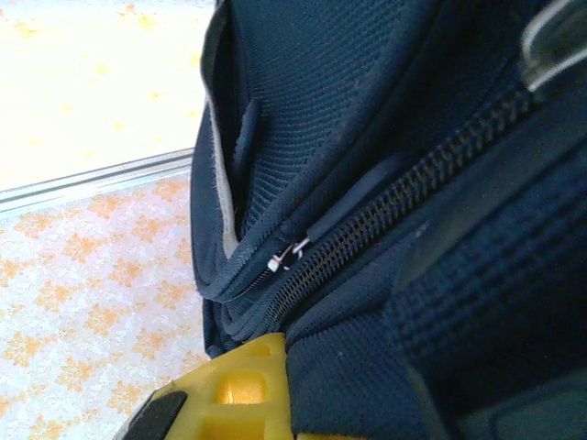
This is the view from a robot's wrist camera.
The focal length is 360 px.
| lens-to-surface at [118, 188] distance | 72.4 cm |
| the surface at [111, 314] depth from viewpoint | 65.5 cm |
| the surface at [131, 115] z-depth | 58.9 cm |
